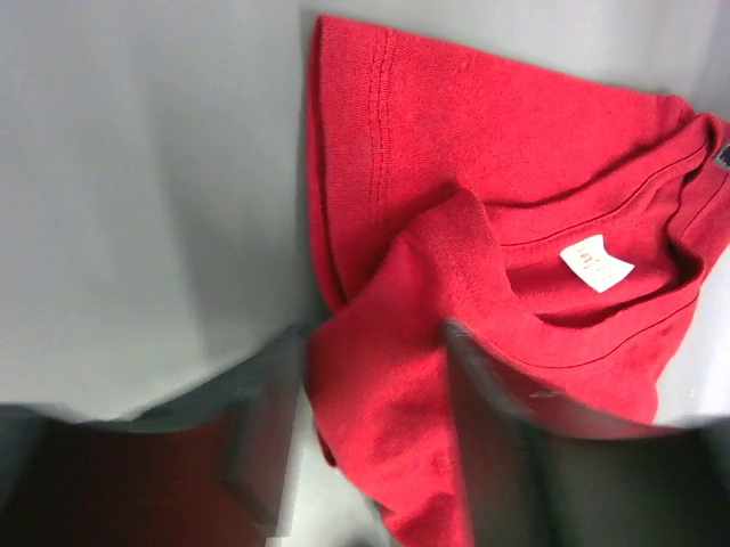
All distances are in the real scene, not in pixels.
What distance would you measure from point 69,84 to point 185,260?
49mm

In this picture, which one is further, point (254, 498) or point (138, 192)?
point (138, 192)

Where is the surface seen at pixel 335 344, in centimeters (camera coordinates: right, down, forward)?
(-1.1, 2.3, 14.4)

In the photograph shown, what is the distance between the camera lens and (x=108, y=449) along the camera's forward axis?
4.4cm

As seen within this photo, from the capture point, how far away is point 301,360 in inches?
5.06

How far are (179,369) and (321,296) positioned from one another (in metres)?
0.05

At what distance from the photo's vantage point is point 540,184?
180 millimetres

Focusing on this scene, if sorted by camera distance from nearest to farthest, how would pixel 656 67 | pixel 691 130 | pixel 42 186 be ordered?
pixel 42 186 → pixel 656 67 → pixel 691 130

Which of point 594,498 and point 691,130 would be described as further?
point 691,130

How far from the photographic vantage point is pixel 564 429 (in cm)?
6.2

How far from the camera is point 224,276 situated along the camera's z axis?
5.15 inches

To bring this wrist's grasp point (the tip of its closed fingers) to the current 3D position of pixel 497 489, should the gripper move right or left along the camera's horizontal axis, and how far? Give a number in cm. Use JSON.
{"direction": "right", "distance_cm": 2.1}

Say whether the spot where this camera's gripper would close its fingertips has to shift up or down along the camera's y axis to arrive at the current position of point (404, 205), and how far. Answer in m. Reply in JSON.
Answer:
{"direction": "up", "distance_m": 0.042}

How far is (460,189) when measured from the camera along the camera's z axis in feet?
0.53

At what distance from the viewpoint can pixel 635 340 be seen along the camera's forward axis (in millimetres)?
228

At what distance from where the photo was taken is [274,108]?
12.1 cm

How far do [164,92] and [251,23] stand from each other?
28 mm

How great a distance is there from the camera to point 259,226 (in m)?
0.13

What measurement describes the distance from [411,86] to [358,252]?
5.5cm

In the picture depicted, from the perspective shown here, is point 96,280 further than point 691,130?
No

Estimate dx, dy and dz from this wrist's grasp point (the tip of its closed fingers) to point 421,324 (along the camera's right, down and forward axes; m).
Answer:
(0.015, -0.003, -0.007)

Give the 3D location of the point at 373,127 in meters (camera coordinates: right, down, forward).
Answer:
(0.001, -0.045, 0.137)

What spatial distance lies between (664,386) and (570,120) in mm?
233

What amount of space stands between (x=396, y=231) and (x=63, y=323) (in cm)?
9.9

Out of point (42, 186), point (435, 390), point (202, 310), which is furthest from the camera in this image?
point (435, 390)

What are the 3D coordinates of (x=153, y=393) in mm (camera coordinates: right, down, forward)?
(-65, 36, 133)

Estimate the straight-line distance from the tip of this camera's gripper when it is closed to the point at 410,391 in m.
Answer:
0.02
